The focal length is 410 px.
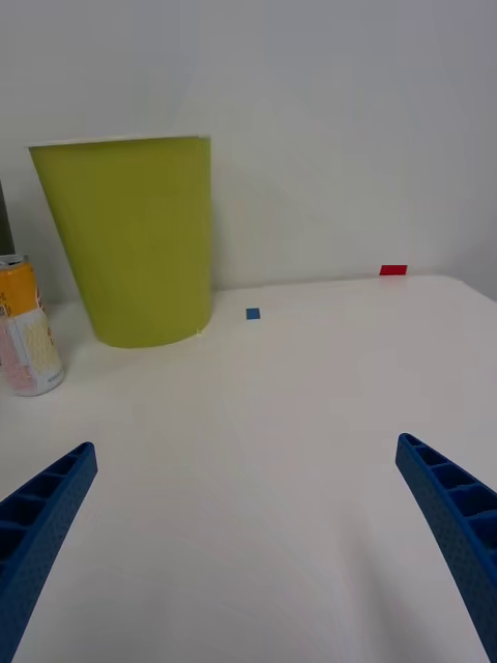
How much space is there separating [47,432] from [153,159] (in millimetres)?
273

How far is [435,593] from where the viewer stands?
216 millimetres

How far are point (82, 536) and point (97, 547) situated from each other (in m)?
0.016

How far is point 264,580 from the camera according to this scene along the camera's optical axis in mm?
227

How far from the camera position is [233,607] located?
0.705 ft

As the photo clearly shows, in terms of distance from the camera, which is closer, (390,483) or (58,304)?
(390,483)

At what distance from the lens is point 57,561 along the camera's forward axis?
0.244 metres

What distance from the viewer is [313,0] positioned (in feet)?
1.631

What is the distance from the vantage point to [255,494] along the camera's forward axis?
282mm

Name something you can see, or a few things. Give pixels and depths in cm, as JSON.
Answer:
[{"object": "orange-and-pale-pink can", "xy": [25, 326], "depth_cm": 38.2}, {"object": "light green bin", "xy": [128, 244], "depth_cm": 42.5}]

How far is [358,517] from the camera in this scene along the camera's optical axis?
26.0 centimetres

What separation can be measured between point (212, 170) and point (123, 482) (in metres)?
0.446

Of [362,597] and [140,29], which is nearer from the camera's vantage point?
[362,597]

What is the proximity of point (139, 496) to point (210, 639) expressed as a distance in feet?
0.359

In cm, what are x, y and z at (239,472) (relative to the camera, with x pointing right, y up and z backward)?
(-0.5, -10.4, -30.1)

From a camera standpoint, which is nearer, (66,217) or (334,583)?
(334,583)

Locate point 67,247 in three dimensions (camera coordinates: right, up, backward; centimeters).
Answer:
(-20.1, 9.6, -45.3)

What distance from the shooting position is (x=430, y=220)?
0.637 meters
